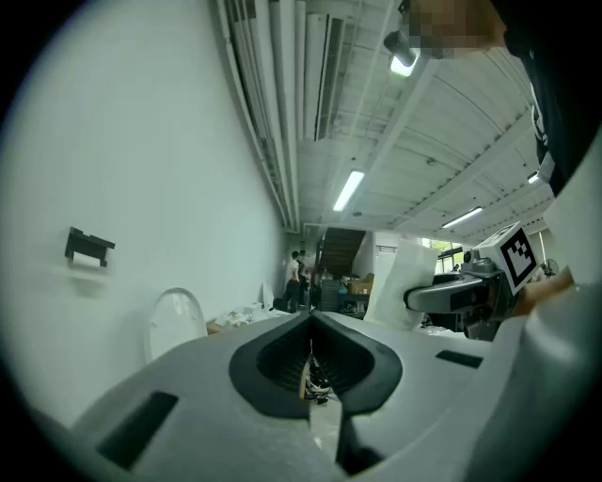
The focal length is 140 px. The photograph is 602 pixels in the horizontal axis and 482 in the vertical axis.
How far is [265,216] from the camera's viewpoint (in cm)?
242.0

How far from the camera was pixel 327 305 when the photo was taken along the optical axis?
3.397 metres

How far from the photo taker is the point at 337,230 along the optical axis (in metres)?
4.117

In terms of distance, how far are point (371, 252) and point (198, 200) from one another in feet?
12.965

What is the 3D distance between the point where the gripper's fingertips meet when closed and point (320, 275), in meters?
4.143

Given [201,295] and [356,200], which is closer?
[201,295]

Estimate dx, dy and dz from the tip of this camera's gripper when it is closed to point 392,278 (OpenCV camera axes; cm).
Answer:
(9.7, -0.9, 4.0)

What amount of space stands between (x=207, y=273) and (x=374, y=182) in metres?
2.870

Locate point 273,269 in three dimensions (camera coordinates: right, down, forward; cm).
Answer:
(-71.8, 67.7, 320.6)

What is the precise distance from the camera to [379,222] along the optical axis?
3.739 metres

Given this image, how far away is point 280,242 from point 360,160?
106.92 inches

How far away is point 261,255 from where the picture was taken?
7.649 ft

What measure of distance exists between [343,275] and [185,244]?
162.26 inches

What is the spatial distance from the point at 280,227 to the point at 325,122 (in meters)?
2.752

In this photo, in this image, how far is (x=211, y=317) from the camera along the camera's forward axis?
1016 millimetres

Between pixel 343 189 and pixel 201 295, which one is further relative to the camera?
pixel 343 189

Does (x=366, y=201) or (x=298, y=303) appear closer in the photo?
(x=366, y=201)

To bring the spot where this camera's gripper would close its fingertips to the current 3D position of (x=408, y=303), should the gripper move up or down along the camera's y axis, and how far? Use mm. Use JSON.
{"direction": "down", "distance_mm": 23}

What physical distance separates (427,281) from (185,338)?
98.7 centimetres

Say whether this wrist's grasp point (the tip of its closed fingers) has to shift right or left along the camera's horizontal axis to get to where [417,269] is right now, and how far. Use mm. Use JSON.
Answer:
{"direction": "right", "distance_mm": 123}

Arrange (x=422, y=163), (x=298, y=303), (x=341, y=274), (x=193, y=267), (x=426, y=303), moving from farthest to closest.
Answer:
(x=341, y=274) > (x=298, y=303) > (x=422, y=163) > (x=193, y=267) > (x=426, y=303)

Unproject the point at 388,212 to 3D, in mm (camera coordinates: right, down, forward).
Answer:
(2146, -717, 3269)

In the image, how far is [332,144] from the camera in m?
1.798

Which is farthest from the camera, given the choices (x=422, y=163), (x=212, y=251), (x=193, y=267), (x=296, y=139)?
(x=422, y=163)

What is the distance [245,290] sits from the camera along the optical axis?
5.732ft

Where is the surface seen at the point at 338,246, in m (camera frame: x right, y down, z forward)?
(1.005, 0.170, 4.153)

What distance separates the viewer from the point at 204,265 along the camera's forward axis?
3.144 feet
